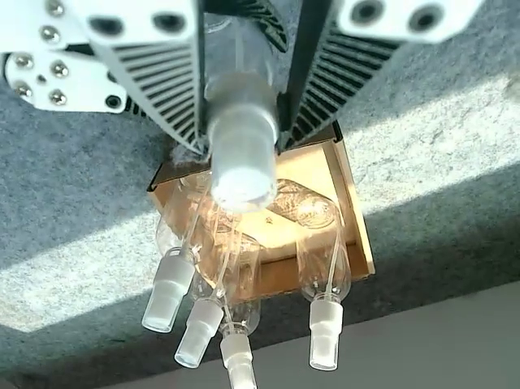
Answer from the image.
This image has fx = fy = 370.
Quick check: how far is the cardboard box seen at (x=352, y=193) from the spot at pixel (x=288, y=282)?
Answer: Roughly 12.7cm.
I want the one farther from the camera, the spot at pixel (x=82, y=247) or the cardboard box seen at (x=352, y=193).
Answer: The spot at pixel (x=82, y=247).
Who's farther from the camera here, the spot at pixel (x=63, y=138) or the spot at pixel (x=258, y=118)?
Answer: The spot at pixel (x=63, y=138).
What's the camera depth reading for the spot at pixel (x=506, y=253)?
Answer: Roughly 37.6cm.
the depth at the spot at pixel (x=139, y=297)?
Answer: Roughly 43.3cm.
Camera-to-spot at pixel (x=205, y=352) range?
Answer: Roughly 50.6cm.
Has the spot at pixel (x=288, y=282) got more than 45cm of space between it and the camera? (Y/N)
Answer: N.
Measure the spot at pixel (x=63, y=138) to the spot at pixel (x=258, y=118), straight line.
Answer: Roughly 24.7cm.
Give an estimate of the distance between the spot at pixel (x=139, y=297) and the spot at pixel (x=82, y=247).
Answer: Roughly 9.5cm.
